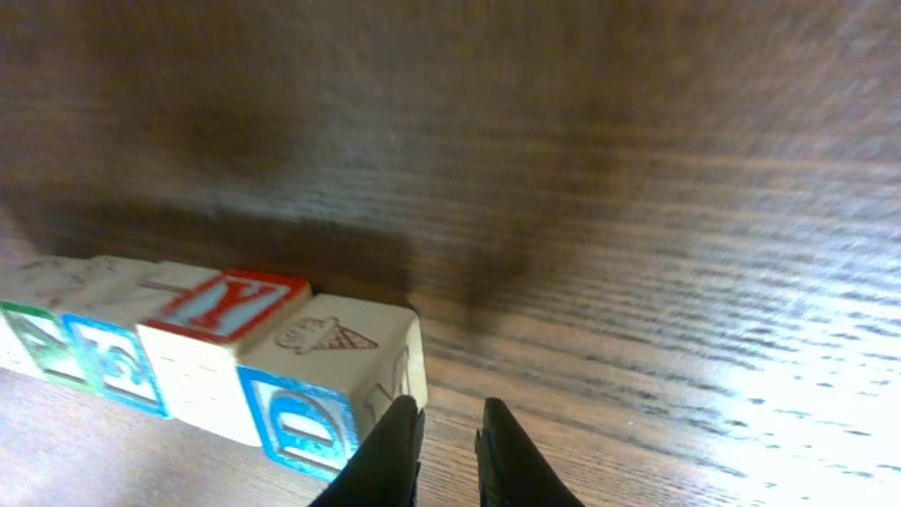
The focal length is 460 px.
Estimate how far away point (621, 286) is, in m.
0.090
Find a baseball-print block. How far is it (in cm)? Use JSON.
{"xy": [330, 368], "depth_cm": 9.2}
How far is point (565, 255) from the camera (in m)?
0.092
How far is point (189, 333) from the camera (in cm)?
10.1
